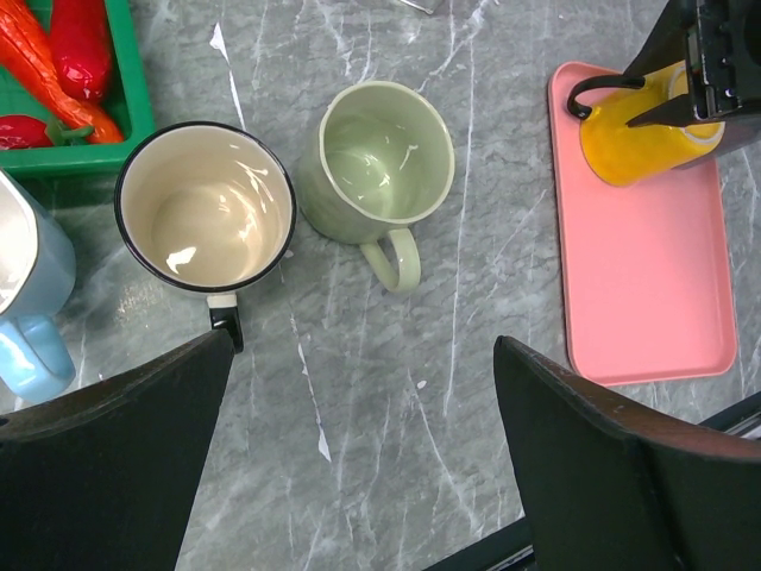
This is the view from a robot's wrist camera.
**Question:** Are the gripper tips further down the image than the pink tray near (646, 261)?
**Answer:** Yes.

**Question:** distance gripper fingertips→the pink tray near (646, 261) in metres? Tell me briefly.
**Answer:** approx 0.420m

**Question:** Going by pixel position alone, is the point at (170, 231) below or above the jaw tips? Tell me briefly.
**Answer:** The point at (170, 231) appears above the jaw tips in the picture.

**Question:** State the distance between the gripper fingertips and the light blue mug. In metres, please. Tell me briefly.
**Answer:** 0.146m from the fingertips.

